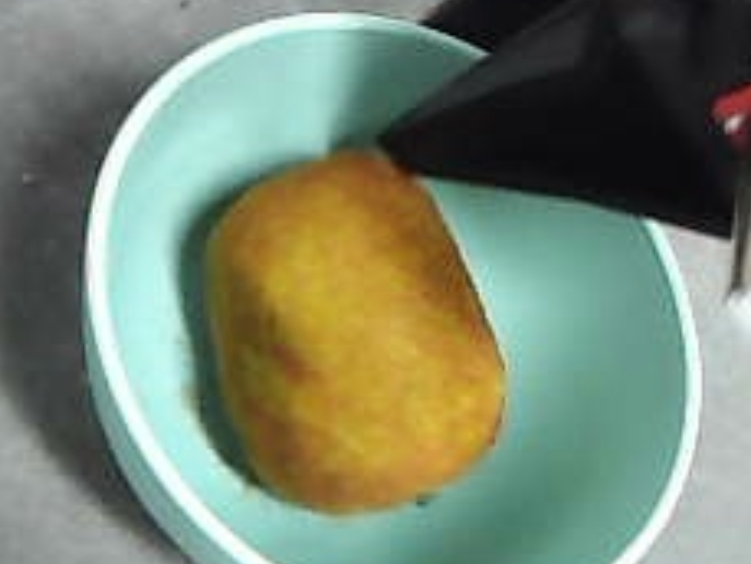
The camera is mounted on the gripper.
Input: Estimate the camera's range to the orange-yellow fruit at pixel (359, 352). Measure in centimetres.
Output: 27.5
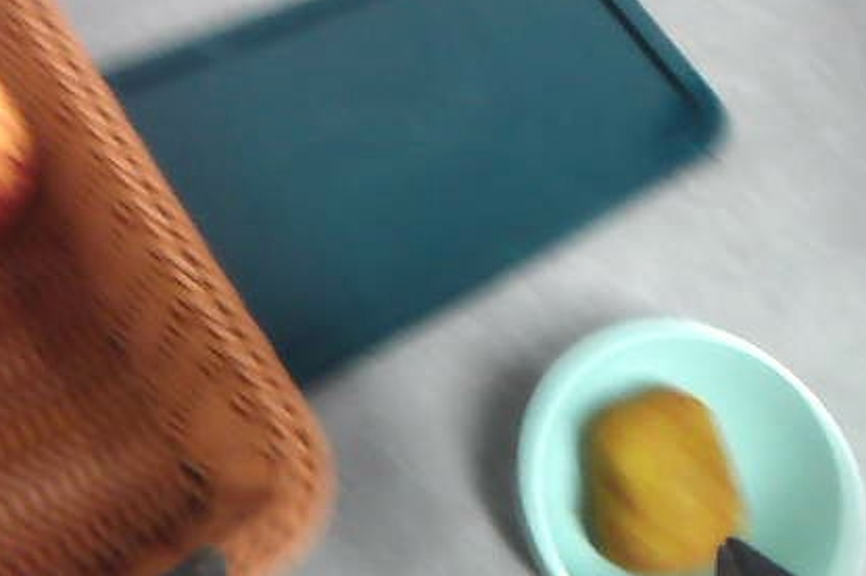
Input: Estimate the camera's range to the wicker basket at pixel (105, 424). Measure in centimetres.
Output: 33.3
